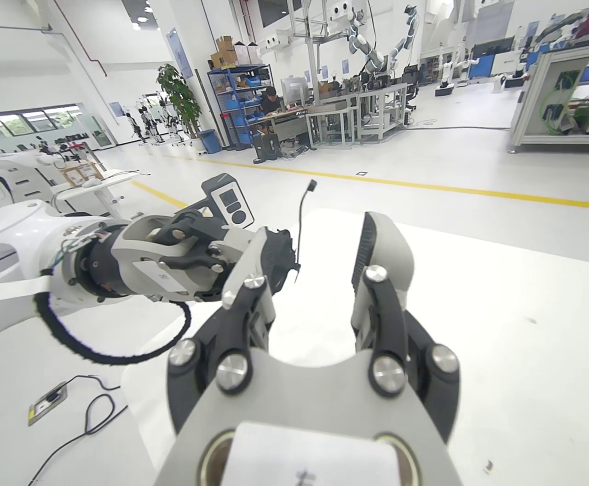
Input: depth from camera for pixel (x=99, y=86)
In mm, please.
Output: 4960mm.
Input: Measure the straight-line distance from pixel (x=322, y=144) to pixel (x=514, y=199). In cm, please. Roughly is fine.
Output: 335cm.
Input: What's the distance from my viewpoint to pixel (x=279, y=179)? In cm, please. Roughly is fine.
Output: 304cm.
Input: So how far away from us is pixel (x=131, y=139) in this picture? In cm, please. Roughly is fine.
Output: 560cm.
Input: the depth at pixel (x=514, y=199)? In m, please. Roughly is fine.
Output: 1.70m.
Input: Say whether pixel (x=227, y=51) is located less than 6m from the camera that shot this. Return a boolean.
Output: True
